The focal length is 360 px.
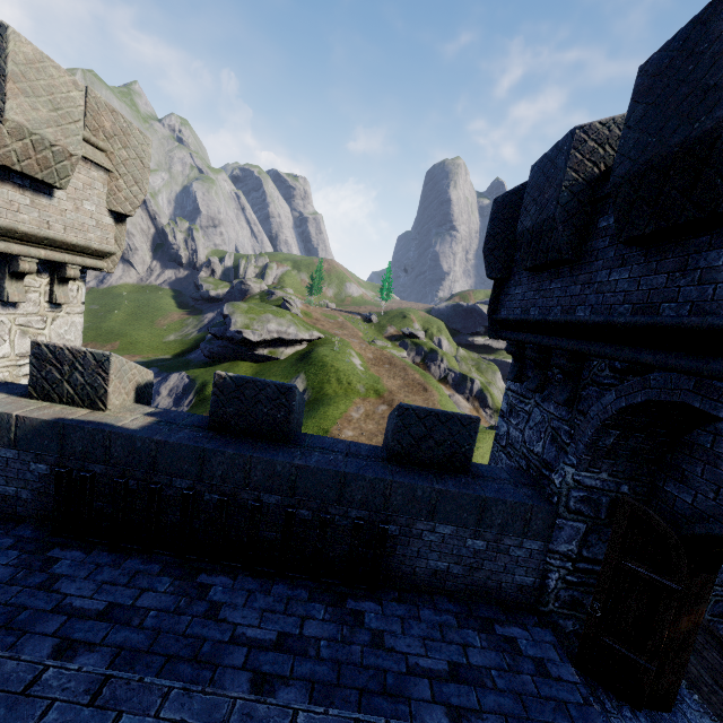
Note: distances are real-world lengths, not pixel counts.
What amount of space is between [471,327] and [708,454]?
236 feet

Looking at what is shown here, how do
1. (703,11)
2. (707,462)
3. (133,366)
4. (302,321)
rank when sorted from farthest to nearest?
(302,321) → (133,366) → (707,462) → (703,11)

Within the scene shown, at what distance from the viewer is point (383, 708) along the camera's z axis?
3.77 metres

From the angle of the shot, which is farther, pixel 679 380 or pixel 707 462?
pixel 707 462

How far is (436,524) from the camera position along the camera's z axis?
211 inches

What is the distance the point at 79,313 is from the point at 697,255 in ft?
35.4

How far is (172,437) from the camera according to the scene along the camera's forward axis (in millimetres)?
5391

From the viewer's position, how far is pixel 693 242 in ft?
11.1

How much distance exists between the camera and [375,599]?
17.1 feet

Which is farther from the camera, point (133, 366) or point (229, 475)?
point (133, 366)

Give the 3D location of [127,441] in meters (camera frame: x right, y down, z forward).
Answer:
(-3.44, 1.17, 5.31)

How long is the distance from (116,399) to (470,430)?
5.89 metres

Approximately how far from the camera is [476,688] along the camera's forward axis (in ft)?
13.7

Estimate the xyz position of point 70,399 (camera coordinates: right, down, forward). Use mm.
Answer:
(-4750, 618, 5902)

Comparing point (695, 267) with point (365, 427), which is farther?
point (365, 427)

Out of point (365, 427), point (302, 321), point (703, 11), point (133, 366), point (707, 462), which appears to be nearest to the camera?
point (703, 11)

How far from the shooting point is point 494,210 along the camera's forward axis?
26.8ft

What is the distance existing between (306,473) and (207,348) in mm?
49231

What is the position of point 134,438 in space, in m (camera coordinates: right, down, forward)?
(-3.32, 1.13, 5.30)

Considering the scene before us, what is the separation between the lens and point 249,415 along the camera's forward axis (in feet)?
19.2

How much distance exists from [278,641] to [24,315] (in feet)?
24.4

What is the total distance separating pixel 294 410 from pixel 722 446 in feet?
18.4

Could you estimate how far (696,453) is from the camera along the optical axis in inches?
180
